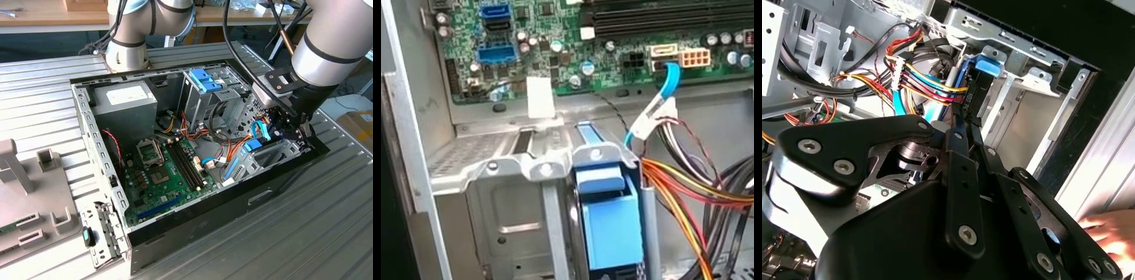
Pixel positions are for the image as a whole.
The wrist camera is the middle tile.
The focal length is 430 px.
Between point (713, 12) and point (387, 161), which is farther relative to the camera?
point (713, 12)

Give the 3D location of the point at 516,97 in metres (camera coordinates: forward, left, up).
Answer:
(0.291, 0.033, 0.027)

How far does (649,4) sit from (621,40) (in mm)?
29

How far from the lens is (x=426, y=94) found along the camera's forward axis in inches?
9.96

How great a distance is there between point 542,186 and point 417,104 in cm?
10.8

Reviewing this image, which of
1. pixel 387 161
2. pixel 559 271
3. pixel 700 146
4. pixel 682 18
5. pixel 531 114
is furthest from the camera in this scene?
pixel 700 146

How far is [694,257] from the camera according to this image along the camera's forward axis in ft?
1.072

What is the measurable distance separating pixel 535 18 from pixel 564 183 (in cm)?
15.0

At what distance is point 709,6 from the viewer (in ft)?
0.931

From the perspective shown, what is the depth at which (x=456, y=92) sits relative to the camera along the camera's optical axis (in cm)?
28.4

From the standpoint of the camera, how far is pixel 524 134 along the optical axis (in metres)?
0.260

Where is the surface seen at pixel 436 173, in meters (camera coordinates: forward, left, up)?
(0.179, 0.053, -0.014)

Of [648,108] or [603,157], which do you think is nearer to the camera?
[603,157]

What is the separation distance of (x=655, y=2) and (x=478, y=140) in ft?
0.467

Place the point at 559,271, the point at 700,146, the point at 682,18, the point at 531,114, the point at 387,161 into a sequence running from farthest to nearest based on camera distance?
the point at 700,146 > the point at 682,18 > the point at 531,114 > the point at 559,271 > the point at 387,161

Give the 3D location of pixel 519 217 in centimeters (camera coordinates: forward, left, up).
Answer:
(32.1, 3.5, -5.8)

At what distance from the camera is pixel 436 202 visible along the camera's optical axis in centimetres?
15.4

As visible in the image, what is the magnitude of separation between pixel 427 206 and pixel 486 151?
7.3 cm

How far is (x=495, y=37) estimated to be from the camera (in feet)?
0.933

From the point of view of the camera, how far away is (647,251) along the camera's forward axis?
17.1 centimetres

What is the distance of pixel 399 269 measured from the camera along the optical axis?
141 mm

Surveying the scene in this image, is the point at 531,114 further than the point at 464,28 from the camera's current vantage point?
No

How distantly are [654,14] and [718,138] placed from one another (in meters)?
0.104
